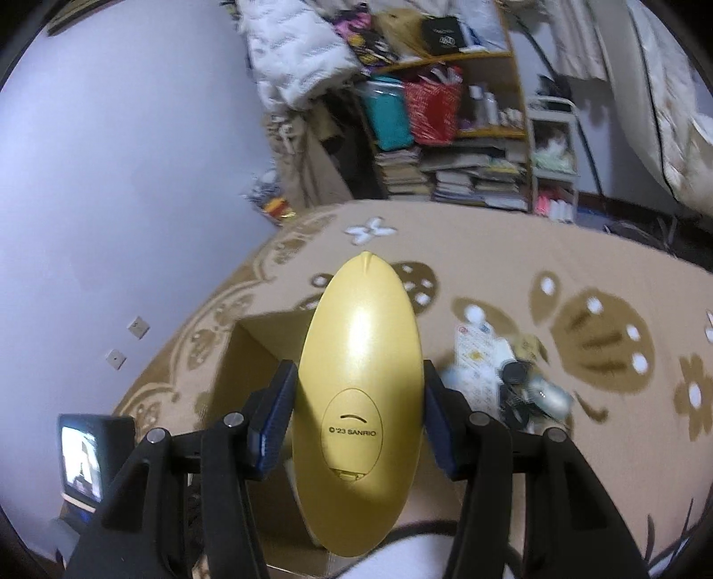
(1) Depth of pixel (285, 203) from the viewer? I need it in millimetres. Roughly is fine.
Solution: ~1271mm
(2) What depth does the camera see pixel (357, 126) at? I need it in millimetres. Roughly is fine.
Solution: ~1128mm
(3) Could you estimate how far pixel (297, 179) is from the camera? I need it in millimetres. Roughly is fine.
Solution: ~1171mm
(4) Depth check: is pixel (423, 185) in front of pixel (373, 512) from the camera's point of view? (Y/N)
Solution: N
